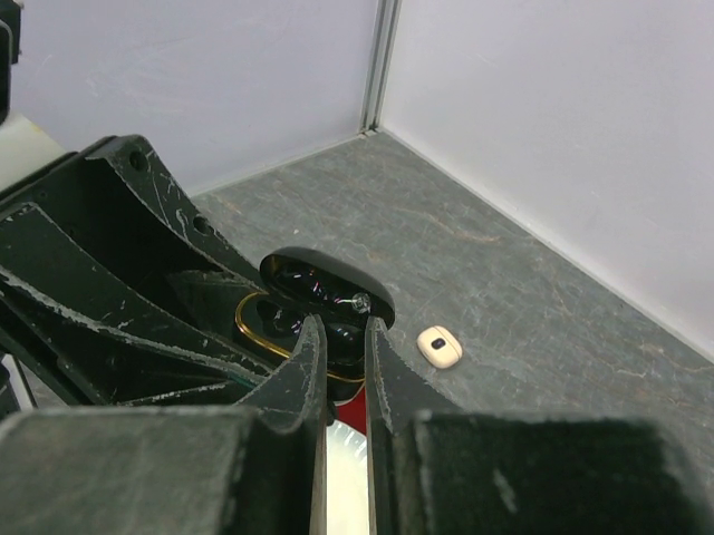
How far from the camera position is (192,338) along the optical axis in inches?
5.79

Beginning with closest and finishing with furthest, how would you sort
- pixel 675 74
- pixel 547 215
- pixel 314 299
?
pixel 314 299, pixel 675 74, pixel 547 215

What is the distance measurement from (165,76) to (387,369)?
2.150ft

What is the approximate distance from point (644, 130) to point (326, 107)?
0.538 m

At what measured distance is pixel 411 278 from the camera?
0.630 m

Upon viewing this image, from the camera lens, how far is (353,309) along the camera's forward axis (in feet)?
0.522

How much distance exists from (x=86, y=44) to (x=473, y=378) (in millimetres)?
625

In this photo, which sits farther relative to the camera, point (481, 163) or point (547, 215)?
point (481, 163)

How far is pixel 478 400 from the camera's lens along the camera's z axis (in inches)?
20.11

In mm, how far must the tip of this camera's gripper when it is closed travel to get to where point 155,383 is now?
77

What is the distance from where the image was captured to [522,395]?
52.3 cm

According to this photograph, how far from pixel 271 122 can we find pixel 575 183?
0.523m

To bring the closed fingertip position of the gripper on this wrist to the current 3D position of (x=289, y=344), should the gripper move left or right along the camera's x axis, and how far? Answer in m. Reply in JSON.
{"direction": "left", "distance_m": 0.021}

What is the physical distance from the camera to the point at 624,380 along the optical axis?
55.6cm

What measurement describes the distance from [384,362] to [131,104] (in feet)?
2.124

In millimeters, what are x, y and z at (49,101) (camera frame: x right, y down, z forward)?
(-382, -208, 539)

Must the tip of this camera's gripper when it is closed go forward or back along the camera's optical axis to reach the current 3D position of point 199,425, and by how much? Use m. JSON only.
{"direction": "back", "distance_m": 0.115}

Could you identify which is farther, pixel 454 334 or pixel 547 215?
pixel 547 215

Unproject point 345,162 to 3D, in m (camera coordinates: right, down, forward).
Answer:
(-0.018, -0.196, 0.805)

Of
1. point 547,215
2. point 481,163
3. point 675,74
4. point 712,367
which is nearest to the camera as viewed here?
point 675,74

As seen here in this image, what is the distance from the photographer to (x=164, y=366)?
158 millimetres

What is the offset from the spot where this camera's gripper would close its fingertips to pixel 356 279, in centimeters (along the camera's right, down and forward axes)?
(0.2, -1.7, 1.2)

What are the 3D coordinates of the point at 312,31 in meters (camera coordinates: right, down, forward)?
(-0.070, -0.396, 0.725)

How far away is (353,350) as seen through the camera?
0.156 m

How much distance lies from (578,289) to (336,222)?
0.385 metres

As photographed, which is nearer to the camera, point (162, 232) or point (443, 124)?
point (162, 232)

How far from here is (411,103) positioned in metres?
0.852
